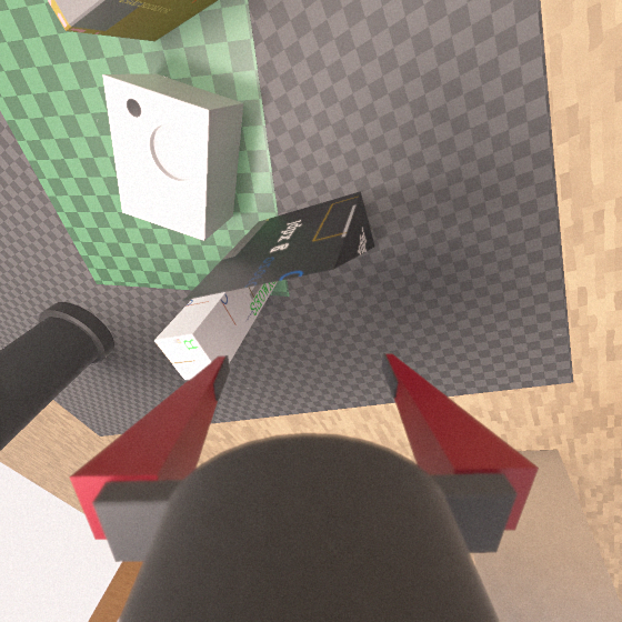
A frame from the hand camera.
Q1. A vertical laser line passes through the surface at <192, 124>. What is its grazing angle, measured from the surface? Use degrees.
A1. 90

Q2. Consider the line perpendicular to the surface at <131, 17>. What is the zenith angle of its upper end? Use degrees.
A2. 90

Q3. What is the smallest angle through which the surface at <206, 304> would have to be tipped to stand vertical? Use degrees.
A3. 0

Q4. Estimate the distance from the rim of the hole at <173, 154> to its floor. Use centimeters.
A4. 0.5

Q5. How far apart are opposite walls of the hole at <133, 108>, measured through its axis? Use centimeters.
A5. 1.0

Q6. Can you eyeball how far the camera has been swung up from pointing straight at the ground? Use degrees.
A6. 39

